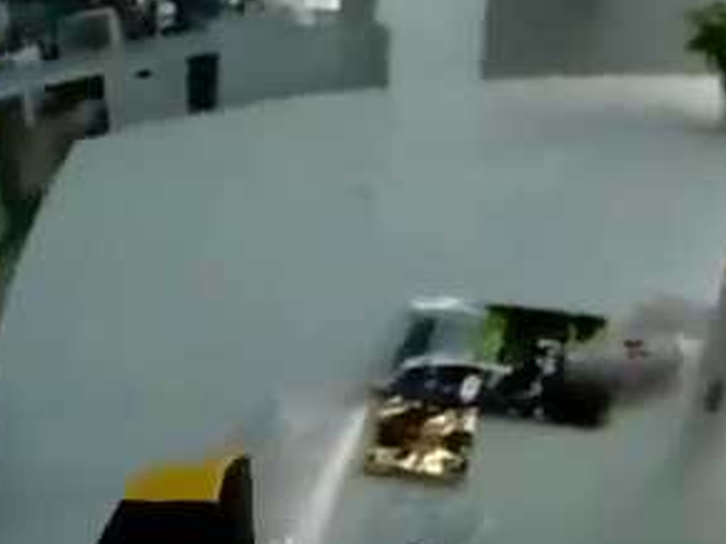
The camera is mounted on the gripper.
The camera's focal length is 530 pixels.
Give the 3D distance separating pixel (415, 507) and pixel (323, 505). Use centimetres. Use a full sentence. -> Pixel (323, 505) lies at a distance from pixel (415, 507) of about 5.0 cm.
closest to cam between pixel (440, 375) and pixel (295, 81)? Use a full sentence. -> Between pixel (440, 375) and pixel (295, 81), the lens is nearest to pixel (440, 375).
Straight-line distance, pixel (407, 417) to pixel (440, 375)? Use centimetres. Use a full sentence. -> Measured in 3D, the distance from pixel (407, 417) to pixel (440, 375) is 4.4 cm.
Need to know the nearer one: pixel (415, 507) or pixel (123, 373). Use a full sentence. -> Of pixel (123, 373) and pixel (415, 507), the one nearer the lens is pixel (415, 507).
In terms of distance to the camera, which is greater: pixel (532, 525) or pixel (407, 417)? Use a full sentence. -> Of pixel (532, 525) and pixel (407, 417), the one with the larger depth is pixel (407, 417).
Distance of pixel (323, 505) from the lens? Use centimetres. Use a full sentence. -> Judging by eye, pixel (323, 505) is 25.9 cm from the camera.
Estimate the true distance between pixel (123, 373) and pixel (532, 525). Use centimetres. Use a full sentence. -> Measured in 3D, the distance from pixel (123, 373) to pixel (532, 525) is 31.0 cm.
